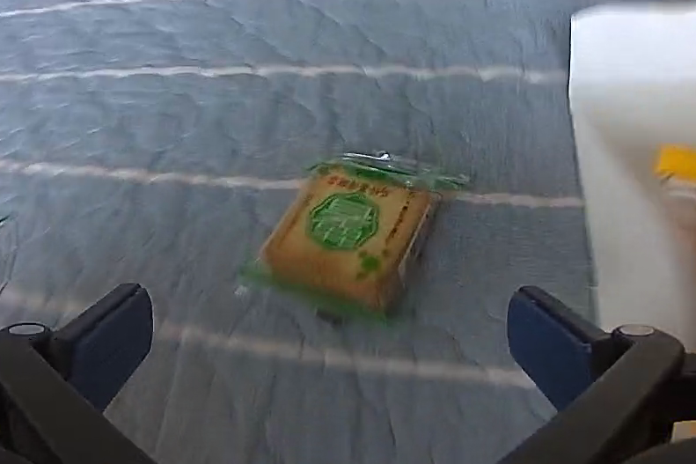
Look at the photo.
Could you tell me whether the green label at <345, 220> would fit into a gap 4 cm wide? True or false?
true
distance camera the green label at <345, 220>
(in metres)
0.201 m
